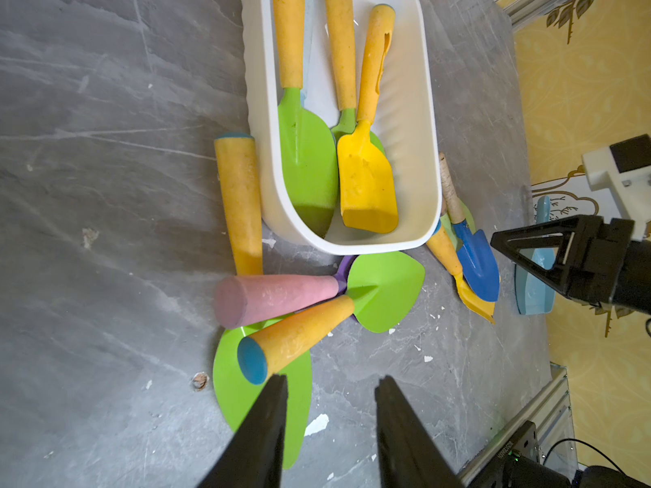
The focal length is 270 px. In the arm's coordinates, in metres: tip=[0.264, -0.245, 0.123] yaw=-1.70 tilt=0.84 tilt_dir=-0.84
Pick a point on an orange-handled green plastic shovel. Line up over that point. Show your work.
Orange-handled green plastic shovel: pixel (296, 334)
Spot straight below the gripper: (252, 349)
Offset right in the picture ≈ 0.029 m
Offset up in the picture ≈ 0.005 m
Picture right, in the arm's axes = (cos(yaw), sin(yaw)) = (cos(-1.70), sin(-1.70)) = (-0.129, -0.992)
Picture up, in the arm's axes = (-sin(yaw), cos(yaw)) = (0.992, -0.129)
Move = offset right · picture right + offset up · picture up = 0.029 · (-0.129, -0.992) + 0.005 · (0.992, -0.129) = (0.001, -0.029) m
Goal = tip + move = (0.264, -0.245) + (0.001, -0.029) = (0.265, -0.274) m
Distance to move = √(0.001² + (-0.029)²) = 0.029 m
Lined up before moving (within 0.02 m)? 0.029 ≥ 0.02, so no
